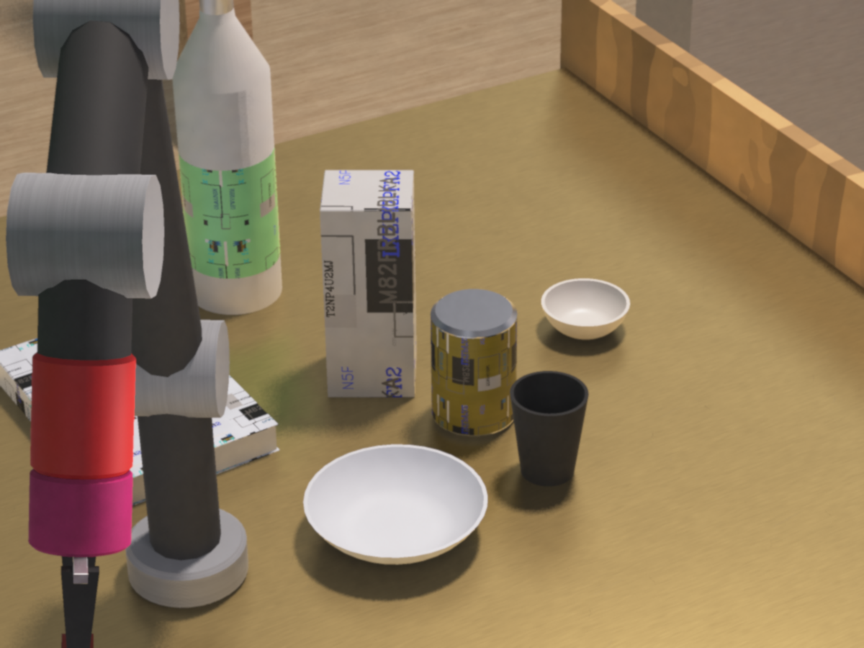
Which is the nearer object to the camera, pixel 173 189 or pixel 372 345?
pixel 173 189

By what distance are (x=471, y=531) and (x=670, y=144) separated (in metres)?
0.730

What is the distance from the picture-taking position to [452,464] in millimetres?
1835

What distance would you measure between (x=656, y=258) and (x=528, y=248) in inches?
4.96

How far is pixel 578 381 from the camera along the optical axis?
184.7 centimetres

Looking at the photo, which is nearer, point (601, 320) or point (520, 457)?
point (520, 457)

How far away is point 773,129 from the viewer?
2.174m

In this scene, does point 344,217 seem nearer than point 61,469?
No

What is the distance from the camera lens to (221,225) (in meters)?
2.031

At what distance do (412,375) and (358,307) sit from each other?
0.278 ft

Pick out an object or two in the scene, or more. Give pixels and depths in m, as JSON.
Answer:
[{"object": "bottle", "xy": [227, 164], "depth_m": 1.996}, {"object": "can", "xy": [473, 361], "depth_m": 1.869}]

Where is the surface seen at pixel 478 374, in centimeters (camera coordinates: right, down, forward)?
(3.9, 4.3, 187.6)

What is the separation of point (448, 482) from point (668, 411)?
0.231 metres

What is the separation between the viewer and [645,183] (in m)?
2.284

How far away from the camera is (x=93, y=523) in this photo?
1301 mm

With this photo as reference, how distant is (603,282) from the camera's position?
2071mm

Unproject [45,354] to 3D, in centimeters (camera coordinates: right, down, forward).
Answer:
(-22.6, 1.8, 129.5)

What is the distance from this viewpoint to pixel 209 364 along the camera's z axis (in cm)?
162.3
